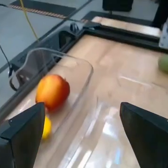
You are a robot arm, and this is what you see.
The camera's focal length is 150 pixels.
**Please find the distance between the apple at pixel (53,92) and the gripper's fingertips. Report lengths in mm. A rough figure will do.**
226

